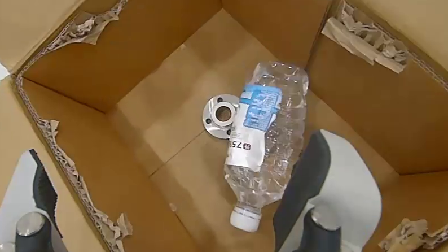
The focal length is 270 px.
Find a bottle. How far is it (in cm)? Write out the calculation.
Pixel: (267, 131)
Endpoints: (241, 229), (287, 64)
Size in the image = √((287 - 241)² + (229 - 64)²) = 171 px
Physical size ≈ 18.2 cm
Depth = focal length × physical size / size in the image = 270 × 18.2 / 171 = 28.7 cm
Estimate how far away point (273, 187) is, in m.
0.289
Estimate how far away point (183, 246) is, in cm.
29.2
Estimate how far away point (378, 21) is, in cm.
16.9
